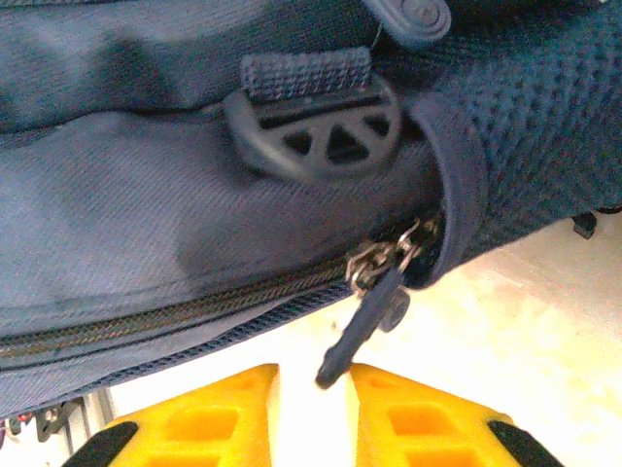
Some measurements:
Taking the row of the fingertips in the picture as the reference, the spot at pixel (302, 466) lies below it.
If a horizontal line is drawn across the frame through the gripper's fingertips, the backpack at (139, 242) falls above it.
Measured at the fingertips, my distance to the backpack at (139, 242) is 5.2 cm.
